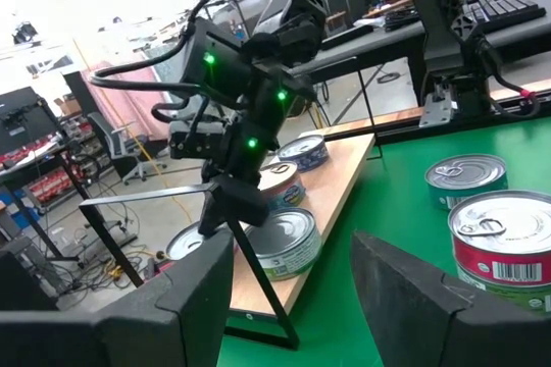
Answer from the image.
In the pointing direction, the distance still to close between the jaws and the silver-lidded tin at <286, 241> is 19.8 centimetres.
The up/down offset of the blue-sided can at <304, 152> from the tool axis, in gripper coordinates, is 7.5 centimetres down.
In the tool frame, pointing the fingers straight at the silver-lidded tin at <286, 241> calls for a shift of 1.2 centimetres right and 11.0 centimetres down.
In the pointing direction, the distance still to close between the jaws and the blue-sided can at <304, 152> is 42.4 centimetres.
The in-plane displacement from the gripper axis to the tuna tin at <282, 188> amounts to 1.4 centimetres right and 9.5 centimetres down.
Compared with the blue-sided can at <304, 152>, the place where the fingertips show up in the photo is lower.
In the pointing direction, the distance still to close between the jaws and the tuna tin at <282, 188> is 31.3 centimetres.
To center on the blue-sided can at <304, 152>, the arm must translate right.
